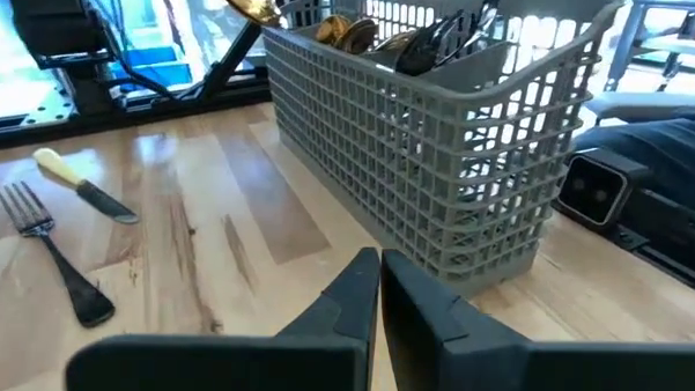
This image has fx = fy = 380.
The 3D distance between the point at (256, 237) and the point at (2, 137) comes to 0.39 m.
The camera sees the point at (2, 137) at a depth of 0.45 m.
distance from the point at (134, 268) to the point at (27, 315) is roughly 0.06 m
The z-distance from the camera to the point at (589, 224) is 0.29 m.
